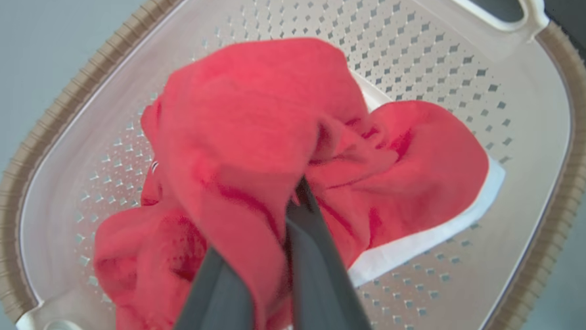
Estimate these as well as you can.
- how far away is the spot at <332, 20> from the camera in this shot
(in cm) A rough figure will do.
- 27 centimeters
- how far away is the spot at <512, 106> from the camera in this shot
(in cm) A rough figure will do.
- 23 centimeters
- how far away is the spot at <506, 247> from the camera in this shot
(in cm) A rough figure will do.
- 20 centimeters
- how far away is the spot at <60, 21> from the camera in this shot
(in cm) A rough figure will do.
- 32 centimeters
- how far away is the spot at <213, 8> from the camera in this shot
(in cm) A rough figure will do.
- 19 centimeters
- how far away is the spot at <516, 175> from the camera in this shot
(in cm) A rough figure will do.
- 22 centimeters
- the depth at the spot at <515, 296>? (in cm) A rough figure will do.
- 18 centimeters
